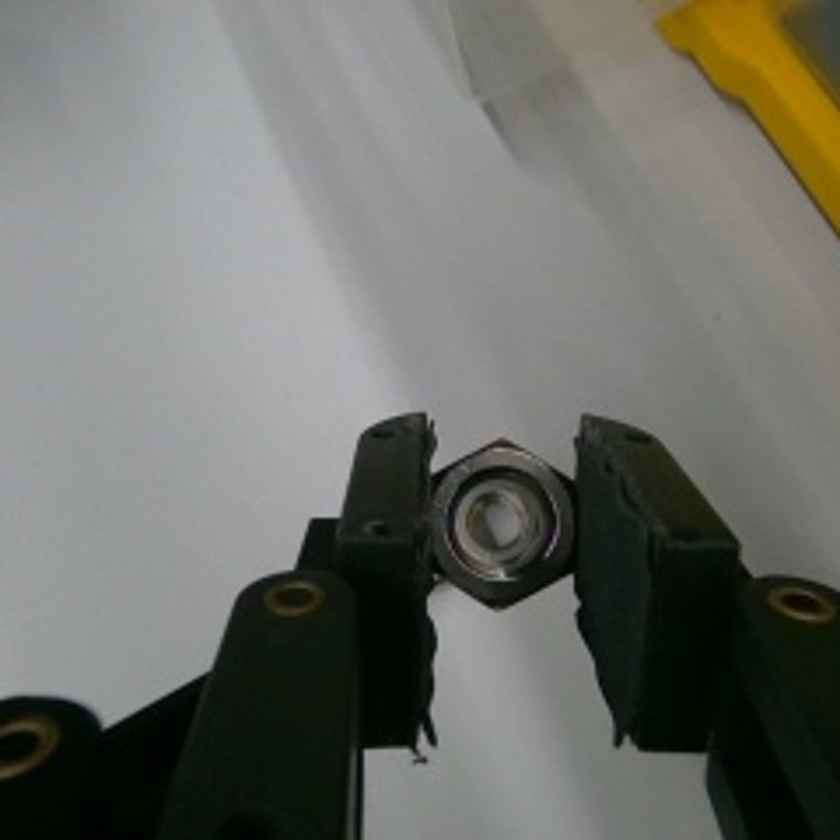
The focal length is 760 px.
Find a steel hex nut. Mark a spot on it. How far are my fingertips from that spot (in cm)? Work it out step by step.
Where the fingertips would meet: at (485, 478), depth ≈ 11.2 cm
Steel hex nut: at (502, 498), depth ≈ 9.5 cm
Forward = object depth − fingertip depth = 9.5 − 11.2 = -1.7 cm
Right of the fingertips ≈ 0.1 cm
Down from the fingertips ≈ 0.1 cm
Straight-line distance = √(forward² + right² + down²) = √((-1.7)² + 0.1² + 0.1²) = 1.7 cm
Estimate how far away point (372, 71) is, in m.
0.254
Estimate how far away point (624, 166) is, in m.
0.228
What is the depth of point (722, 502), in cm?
19.4
